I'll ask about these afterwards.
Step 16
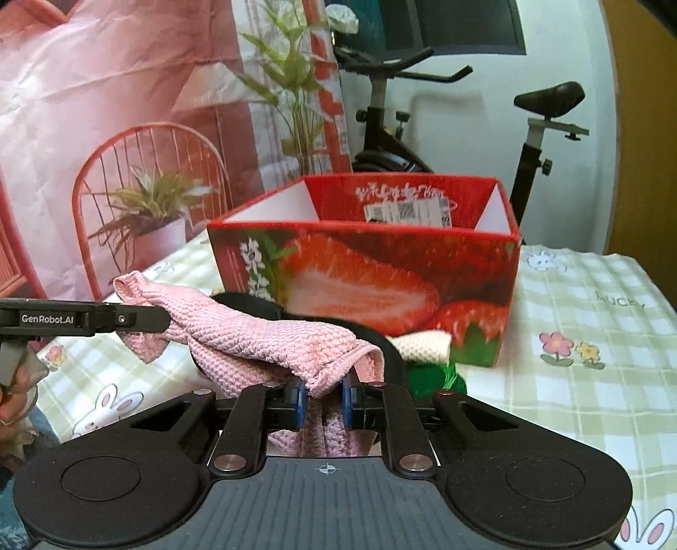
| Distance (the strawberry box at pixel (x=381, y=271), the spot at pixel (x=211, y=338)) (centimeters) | 15 |
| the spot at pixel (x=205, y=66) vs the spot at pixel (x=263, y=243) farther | spot at pixel (x=205, y=66) |
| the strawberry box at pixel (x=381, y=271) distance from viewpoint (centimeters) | 26 |
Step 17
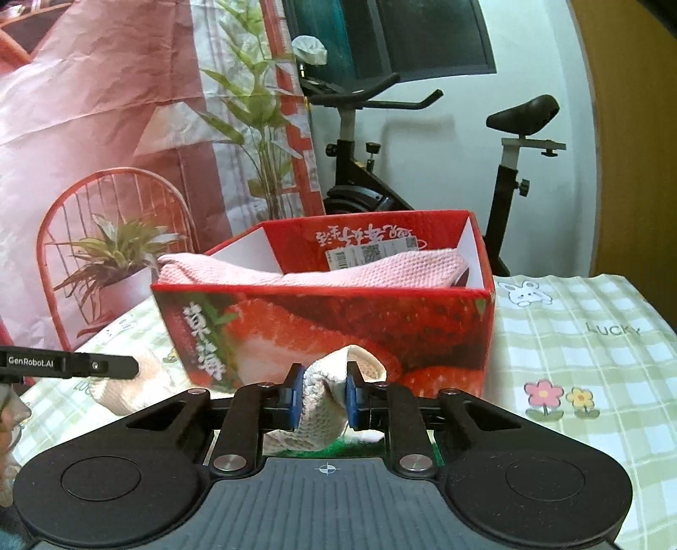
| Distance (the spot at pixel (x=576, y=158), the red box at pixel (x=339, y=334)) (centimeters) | 114 |
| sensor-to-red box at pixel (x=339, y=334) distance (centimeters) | 22 |
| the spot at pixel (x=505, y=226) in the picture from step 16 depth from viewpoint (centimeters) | 24 |
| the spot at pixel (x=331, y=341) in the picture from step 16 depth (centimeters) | 14 |
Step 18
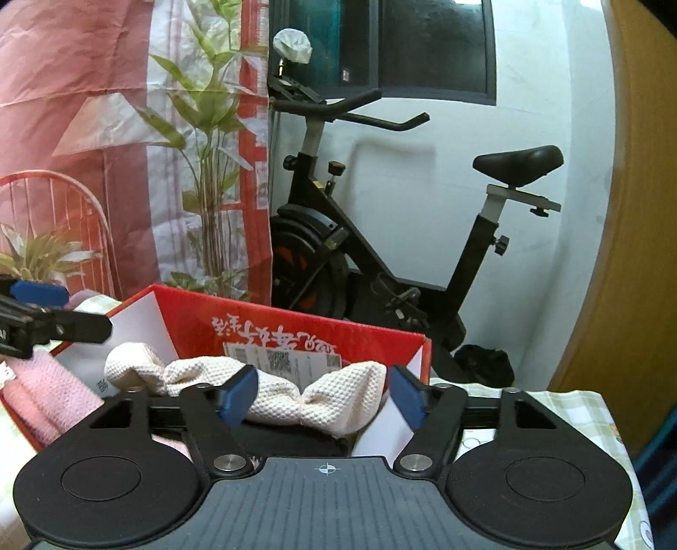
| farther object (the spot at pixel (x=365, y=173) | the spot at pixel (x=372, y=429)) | spot at pixel (x=365, y=173) |
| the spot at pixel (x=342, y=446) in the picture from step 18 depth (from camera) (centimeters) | 24 |
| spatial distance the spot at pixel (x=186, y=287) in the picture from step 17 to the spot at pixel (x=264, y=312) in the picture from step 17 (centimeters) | 8 |
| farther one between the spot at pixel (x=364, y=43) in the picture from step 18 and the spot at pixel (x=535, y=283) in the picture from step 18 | spot at pixel (x=364, y=43) in the picture from step 18 |
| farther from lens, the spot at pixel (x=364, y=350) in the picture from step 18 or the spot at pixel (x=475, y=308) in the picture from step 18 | spot at pixel (x=475, y=308) in the picture from step 18 |
